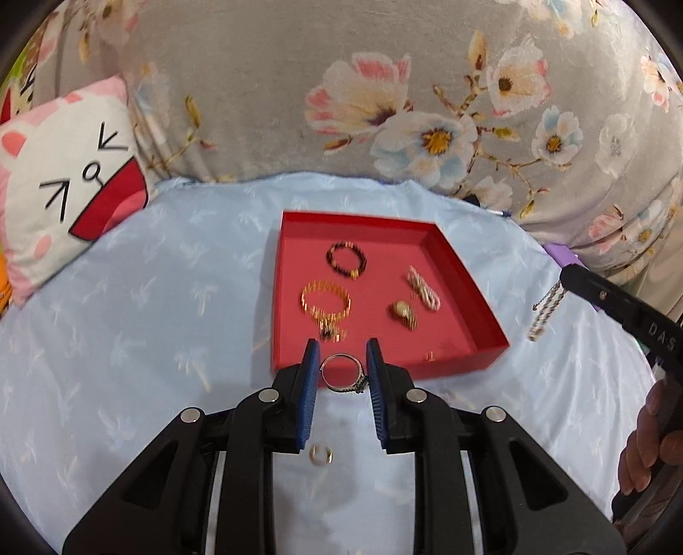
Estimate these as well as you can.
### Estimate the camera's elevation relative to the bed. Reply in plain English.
It's 9.0 inches up.

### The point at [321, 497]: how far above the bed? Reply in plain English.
Its height is 0.0 inches.

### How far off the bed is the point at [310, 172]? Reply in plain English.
Its height is 1.5 inches.

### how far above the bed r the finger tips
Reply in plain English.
I'd estimate 4.6 inches.

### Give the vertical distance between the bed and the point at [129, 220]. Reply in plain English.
It's 0.7 inches up.

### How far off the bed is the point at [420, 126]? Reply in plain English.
Its height is 7.0 inches.

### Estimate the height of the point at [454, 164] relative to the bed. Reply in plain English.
It's 4.7 inches up.

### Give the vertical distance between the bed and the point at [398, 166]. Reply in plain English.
It's 3.1 inches up.

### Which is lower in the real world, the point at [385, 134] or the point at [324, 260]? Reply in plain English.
It's the point at [324, 260].

